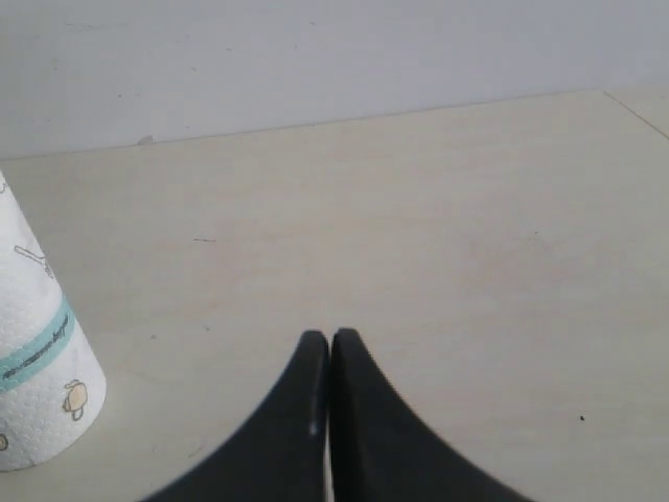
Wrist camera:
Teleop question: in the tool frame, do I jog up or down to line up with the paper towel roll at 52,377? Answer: down
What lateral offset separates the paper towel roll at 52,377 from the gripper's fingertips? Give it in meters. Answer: 0.156 m to the left
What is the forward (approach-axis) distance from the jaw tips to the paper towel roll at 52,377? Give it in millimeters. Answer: 147 mm
